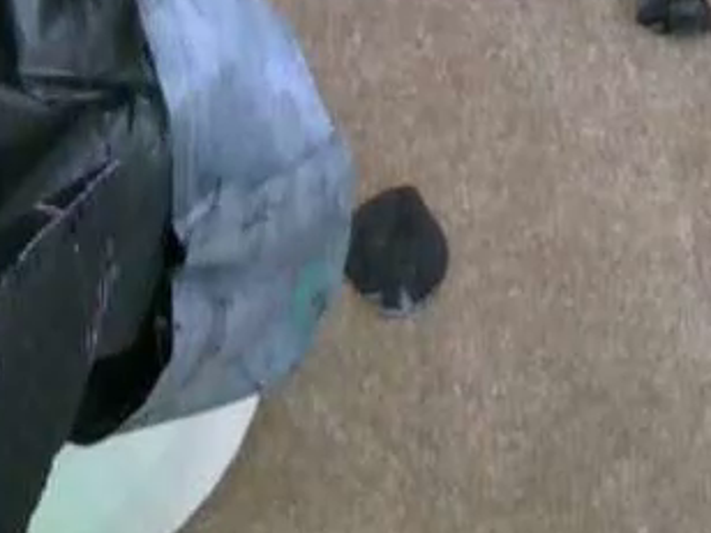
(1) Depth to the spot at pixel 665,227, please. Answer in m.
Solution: 0.438 metres
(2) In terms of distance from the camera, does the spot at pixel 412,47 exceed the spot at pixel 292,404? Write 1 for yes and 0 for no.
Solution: 1
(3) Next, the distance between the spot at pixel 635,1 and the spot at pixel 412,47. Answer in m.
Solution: 0.159 metres
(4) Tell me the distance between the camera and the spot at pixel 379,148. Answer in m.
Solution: 0.476 metres
